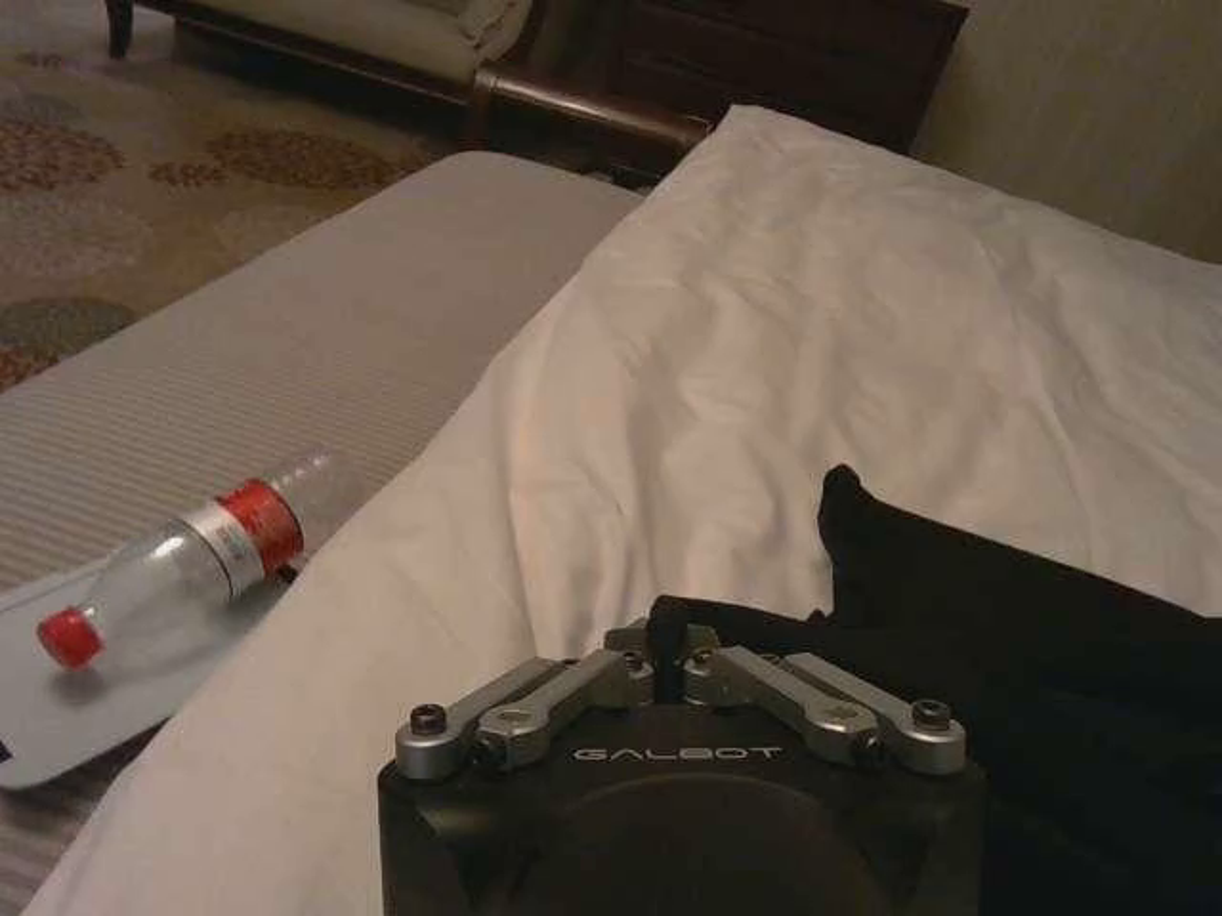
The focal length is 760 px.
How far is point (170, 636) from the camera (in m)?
0.47
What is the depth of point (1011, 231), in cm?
107.4
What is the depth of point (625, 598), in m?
0.36
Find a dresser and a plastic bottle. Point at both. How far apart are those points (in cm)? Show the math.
Dresser: at (846, 65), depth ≈ 245.3 cm
Plastic bottle: at (155, 602), depth ≈ 46.0 cm
Gap across the image ≈ 174.4 cm
Depth gap = 245.3 − 46.0 = 199.3 cm
Distance = √(gap across the image² + depth gap²) = √(174.4² + 199.3²) = 264.8 cm
